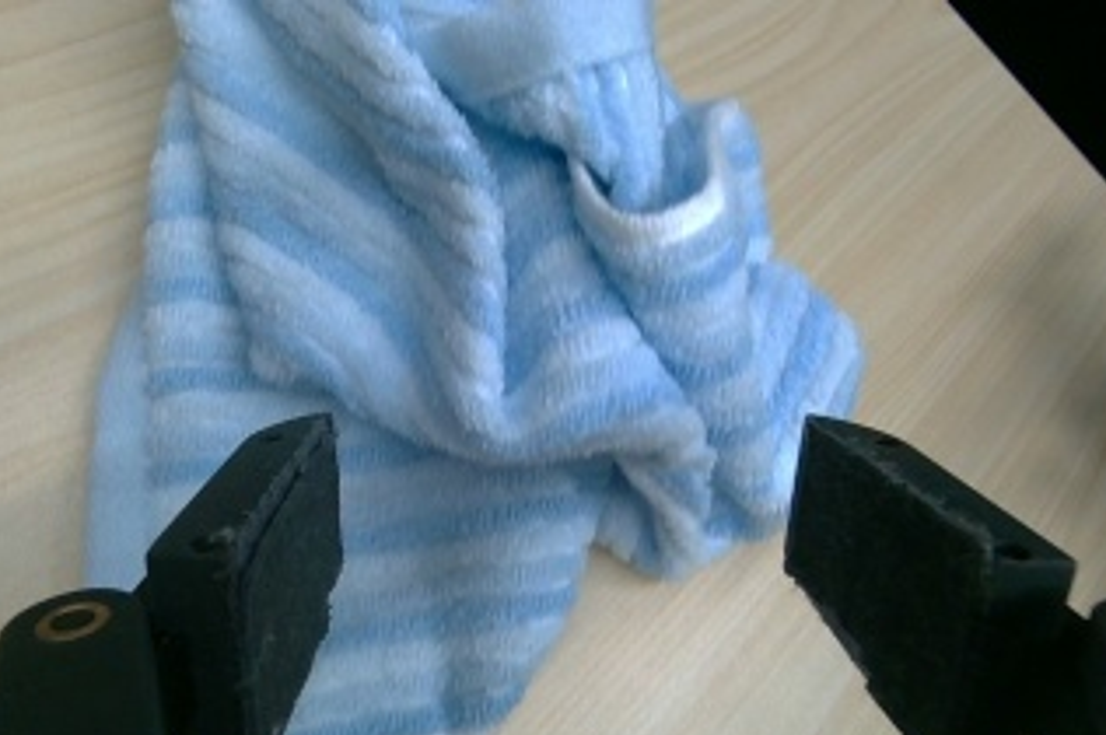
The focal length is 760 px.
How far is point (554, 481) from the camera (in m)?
0.158
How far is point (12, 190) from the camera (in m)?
0.167
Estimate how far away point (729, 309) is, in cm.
13.3
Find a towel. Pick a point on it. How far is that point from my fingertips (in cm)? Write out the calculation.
Where the fingertips would meet: at (565, 471), depth ≈ 11.4 cm
Towel: at (495, 316), depth ≈ 13.7 cm
Ahead = object depth − fingertip depth = 13.7 − 11.4 = 2.3 cm
Right of the fingertips ≈ -1.1 cm
Down from the fingertips ≈ -2.6 cm
Total distance = √(ahead² + right² + down²) = √(2.3² + (-1.1)² + (-2.6)²) = 3.6 cm
